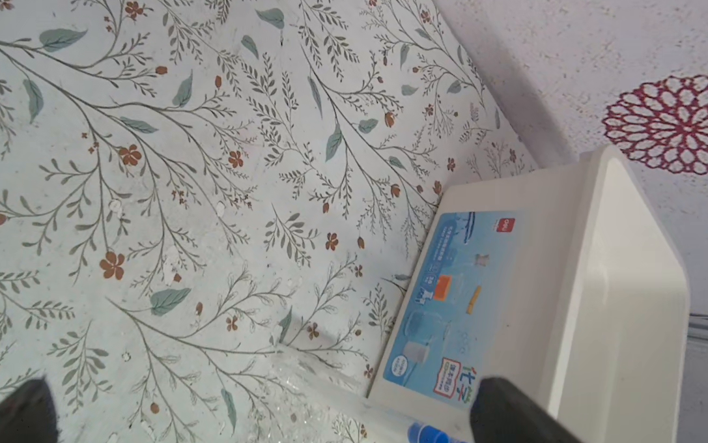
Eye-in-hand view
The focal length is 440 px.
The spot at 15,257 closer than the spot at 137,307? yes
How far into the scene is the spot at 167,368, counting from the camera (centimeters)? 32.7
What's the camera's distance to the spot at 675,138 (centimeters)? 65.7
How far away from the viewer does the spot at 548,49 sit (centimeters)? 60.5
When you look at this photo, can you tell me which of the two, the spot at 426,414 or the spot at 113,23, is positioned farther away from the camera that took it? spot at 426,414
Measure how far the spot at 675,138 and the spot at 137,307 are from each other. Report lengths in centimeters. 69.0
